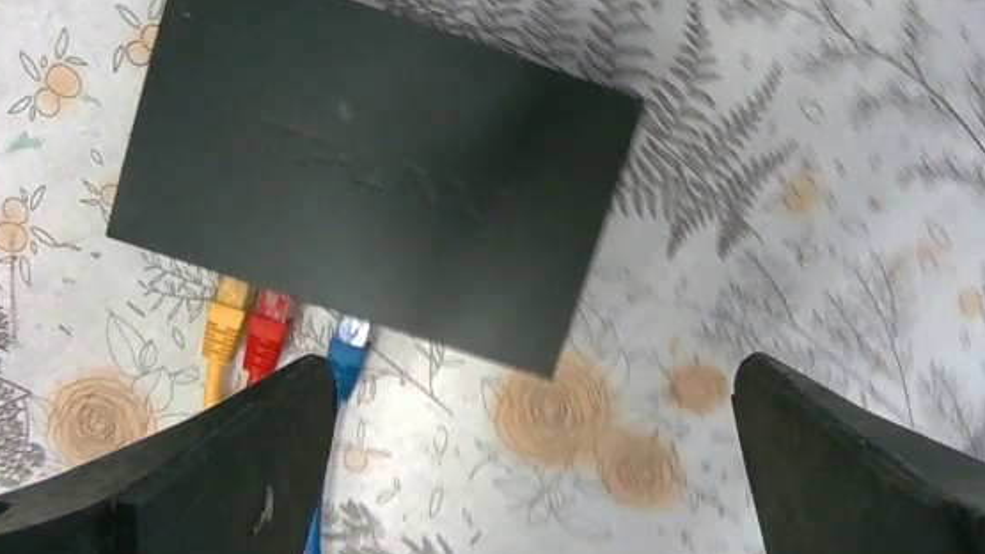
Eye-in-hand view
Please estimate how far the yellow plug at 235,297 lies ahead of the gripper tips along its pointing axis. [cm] 8.4
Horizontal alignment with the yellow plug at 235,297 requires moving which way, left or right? left
